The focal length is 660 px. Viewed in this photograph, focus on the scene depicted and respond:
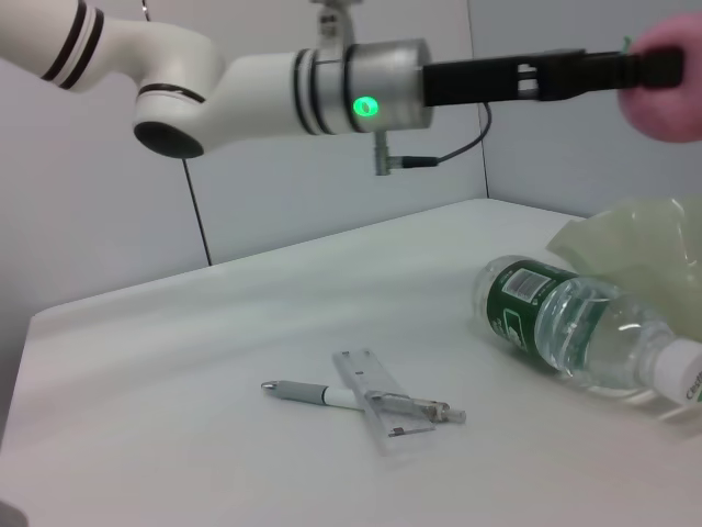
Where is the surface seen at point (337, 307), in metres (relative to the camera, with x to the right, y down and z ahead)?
(-0.020, 0.040, 0.618)

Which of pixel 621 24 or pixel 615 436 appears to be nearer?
pixel 615 436

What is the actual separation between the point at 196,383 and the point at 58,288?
0.356 meters

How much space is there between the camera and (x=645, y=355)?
1.168 feet

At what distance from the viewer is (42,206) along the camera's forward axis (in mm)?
749

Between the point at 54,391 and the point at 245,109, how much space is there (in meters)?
0.274

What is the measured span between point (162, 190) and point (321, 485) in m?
0.535

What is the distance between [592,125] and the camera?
2.369 ft

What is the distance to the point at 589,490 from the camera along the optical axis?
318 mm

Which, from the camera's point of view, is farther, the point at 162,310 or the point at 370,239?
the point at 370,239

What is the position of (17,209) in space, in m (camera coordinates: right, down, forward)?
(-0.376, -0.062, 0.739)

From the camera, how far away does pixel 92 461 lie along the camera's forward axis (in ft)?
1.371

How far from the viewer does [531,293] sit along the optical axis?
422 mm

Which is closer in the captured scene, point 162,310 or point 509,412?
point 509,412

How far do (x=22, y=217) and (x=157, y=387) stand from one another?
13.82 inches

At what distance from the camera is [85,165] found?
75.8 centimetres

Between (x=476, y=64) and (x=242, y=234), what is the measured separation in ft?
1.626

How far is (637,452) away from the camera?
340 millimetres

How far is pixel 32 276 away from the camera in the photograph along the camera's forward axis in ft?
2.492

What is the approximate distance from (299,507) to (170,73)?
0.316 m

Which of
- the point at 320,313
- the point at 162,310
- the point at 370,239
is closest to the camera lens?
the point at 320,313

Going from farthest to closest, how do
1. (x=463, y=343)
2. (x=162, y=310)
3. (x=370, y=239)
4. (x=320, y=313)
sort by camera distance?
(x=370, y=239), (x=162, y=310), (x=320, y=313), (x=463, y=343)

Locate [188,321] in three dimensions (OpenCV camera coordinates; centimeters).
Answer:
(-16.5, 5.4, 64.6)
